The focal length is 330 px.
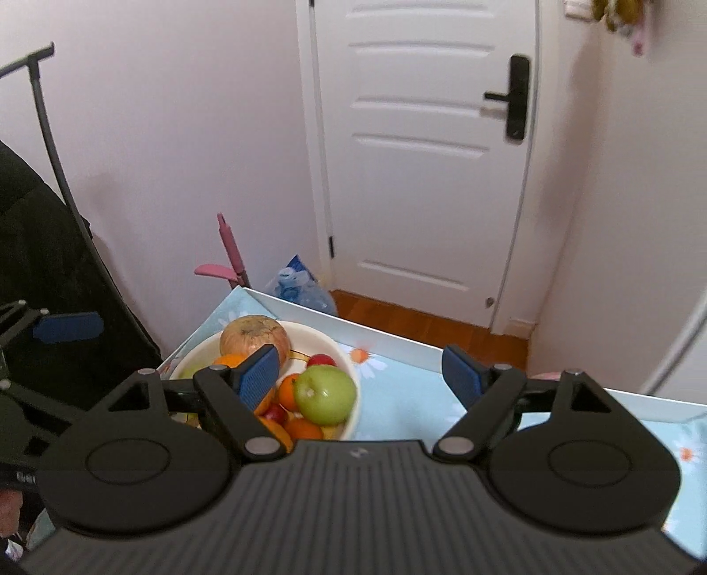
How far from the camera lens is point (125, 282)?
0.665 meters

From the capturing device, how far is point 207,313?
96.8 cm

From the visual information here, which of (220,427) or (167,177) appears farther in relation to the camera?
(167,177)

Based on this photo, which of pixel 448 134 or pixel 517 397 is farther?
pixel 448 134

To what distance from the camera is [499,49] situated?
0.760 m

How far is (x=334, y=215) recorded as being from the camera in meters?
1.400

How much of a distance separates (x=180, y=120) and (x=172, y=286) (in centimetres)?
45.1

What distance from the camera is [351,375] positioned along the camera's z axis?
0.306 m

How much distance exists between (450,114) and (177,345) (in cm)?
112.1

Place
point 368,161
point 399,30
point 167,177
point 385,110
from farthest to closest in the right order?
point 368,161 > point 385,110 > point 399,30 > point 167,177

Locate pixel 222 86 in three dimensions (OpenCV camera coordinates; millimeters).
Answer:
(-387, -534, 776)

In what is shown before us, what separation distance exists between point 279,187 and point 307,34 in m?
0.601

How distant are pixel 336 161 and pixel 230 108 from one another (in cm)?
50.4

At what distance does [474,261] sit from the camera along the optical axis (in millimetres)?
1230

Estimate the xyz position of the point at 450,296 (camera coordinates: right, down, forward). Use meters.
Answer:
(0.400, 0.097, 1.379)

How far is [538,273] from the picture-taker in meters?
1.128

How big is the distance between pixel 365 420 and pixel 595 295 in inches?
25.04

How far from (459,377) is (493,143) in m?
1.032

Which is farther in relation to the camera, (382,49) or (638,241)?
(382,49)

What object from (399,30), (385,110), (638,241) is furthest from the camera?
(385,110)

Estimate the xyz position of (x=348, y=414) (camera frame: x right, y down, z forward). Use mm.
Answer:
(-7, 120, 265)

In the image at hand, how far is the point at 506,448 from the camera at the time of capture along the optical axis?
5.3cm

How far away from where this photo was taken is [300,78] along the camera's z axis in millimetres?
1075
